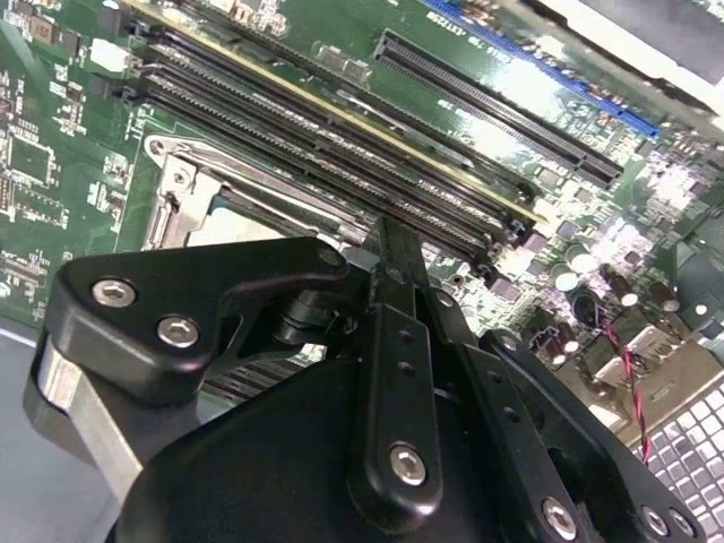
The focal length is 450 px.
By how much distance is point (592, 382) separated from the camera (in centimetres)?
18.6

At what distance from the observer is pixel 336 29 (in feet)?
0.466

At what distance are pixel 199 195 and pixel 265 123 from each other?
0.123 feet

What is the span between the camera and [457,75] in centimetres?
14.0

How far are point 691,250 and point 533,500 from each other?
0.485 ft

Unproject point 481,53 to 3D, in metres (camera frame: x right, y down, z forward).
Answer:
(0.039, -0.068, 0.142)

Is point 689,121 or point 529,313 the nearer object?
point 689,121

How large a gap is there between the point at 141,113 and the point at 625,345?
205 millimetres

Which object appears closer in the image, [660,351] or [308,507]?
[308,507]

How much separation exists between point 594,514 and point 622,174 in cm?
11.7

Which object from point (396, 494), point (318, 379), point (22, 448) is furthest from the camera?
point (22, 448)

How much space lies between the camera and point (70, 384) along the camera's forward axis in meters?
0.072

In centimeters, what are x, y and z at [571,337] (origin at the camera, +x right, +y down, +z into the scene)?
(8.7, 2.9, 18.3)

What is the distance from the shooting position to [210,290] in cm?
8.4

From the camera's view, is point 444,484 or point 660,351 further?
point 660,351

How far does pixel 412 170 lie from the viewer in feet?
0.532

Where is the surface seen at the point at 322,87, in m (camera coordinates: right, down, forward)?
(-0.013, -0.061, 0.150)

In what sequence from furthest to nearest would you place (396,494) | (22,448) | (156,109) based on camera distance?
1. (22,448)
2. (156,109)
3. (396,494)

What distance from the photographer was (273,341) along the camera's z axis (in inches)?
4.30

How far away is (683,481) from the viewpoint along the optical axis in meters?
0.150

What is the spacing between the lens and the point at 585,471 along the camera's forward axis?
9.5 cm

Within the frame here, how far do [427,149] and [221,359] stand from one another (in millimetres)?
102

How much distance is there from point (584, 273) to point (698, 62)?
11.2 cm
